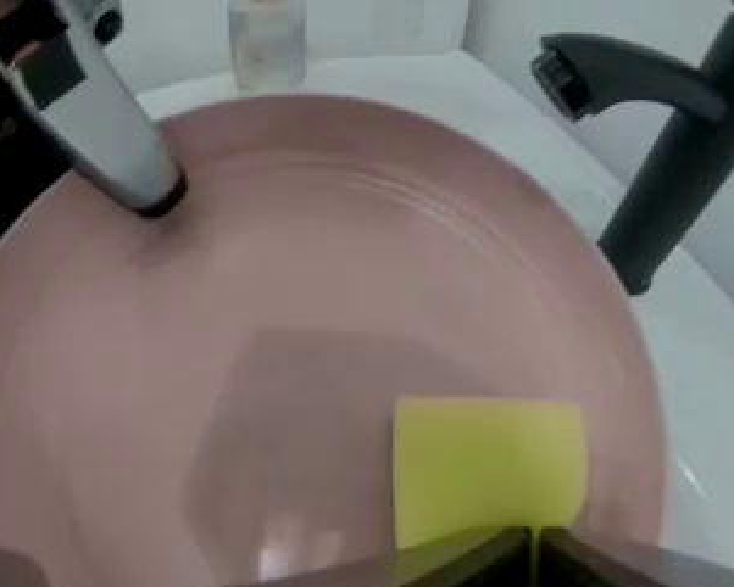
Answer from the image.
1. Depth of pixel (386,74) minus depth of pixel (620,571)?
(A) 576 mm
(B) 175 mm
(C) 317 mm
(D) 1046 mm
C
2. Depth of pixel (725,378) minus depth of pixel (679,498)?
22 mm
3. Depth of pixel (523,132) minus depth of pixel (259,157)?
(A) 115 mm
(B) 244 mm
A
4. How far do you reckon pixel (579,183) is from pixel (725,378)?
(A) 104 mm
(B) 171 mm
B
